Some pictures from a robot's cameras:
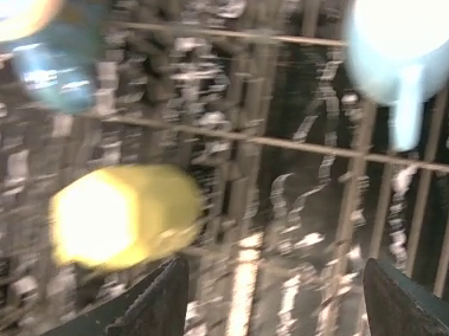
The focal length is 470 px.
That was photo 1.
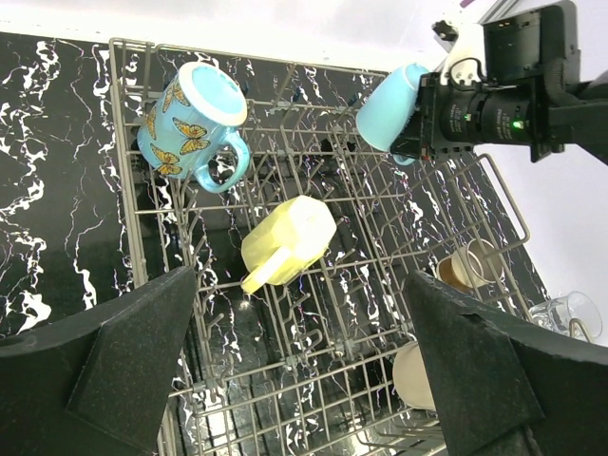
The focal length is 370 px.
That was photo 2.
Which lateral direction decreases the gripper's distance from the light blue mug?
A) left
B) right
A

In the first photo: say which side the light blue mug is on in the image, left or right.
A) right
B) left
A

